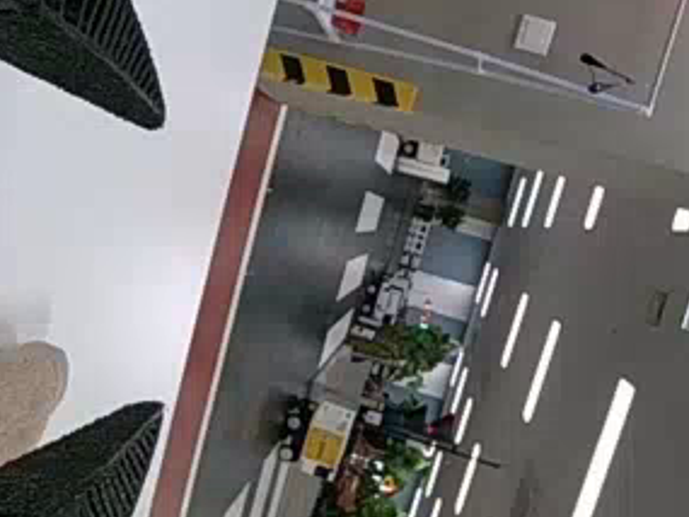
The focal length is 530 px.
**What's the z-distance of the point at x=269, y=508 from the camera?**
Approx. 587.1 cm

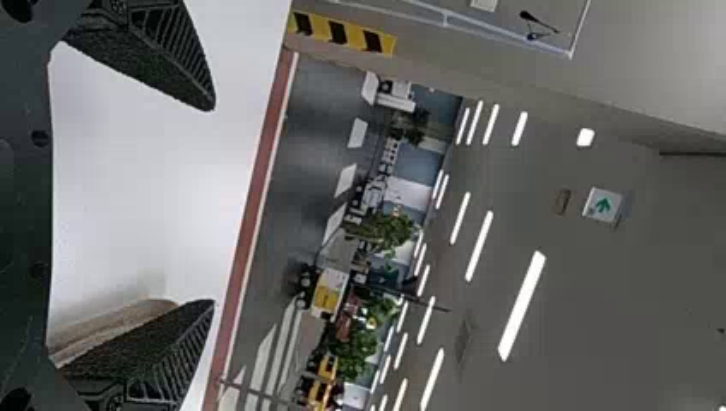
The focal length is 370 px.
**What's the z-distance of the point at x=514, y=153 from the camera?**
Approx. 590.3 cm

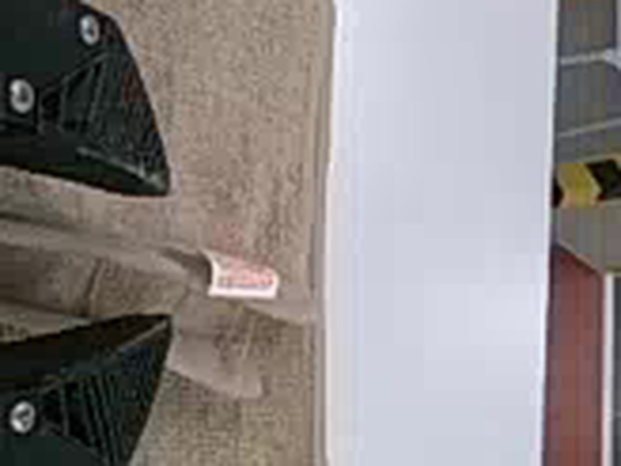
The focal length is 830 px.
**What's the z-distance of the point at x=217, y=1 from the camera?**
Approx. 27.0 cm

